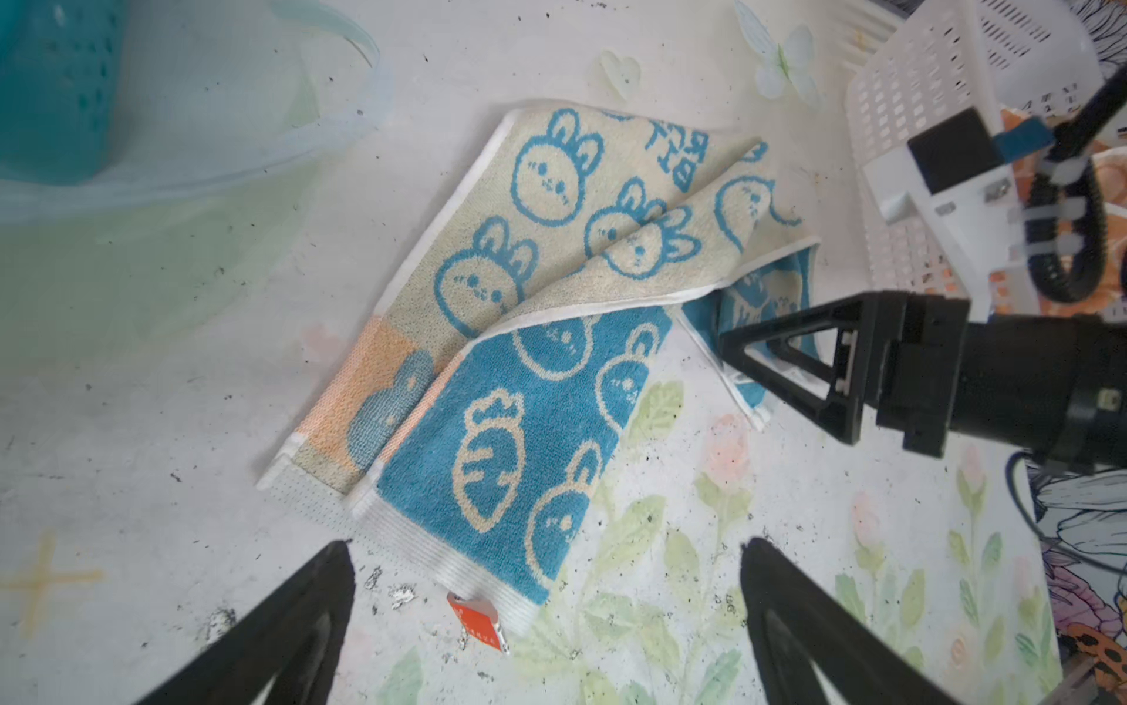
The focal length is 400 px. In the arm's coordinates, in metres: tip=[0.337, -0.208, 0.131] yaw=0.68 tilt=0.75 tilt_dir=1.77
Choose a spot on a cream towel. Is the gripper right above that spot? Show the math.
Cream towel: at (549, 244)
Spot straight below the gripper: (456, 491)
Error right in the picture ≈ 0.052 m
Error up in the picture ≈ 0.130 m
Picture right, in the arm's axes = (cos(yaw), sin(yaw)) = (cos(0.68), sin(0.68)) = (0.778, 0.629)
Picture up, in the arm's axes = (-sin(yaw), cos(yaw)) = (-0.629, 0.778)
Move = error right × picture right + error up × picture up = 0.052 × (0.778, 0.629) + 0.130 × (-0.629, 0.778) = (-0.041, 0.134) m
Goal = tip + move = (0.337, -0.208) + (-0.041, 0.134) = (0.296, -0.074) m
Length of the move = √((-0.041)² + 0.134²) = 0.140 m
Lined up (within 0.02 m)? 0.140 ≥ 0.02, so no
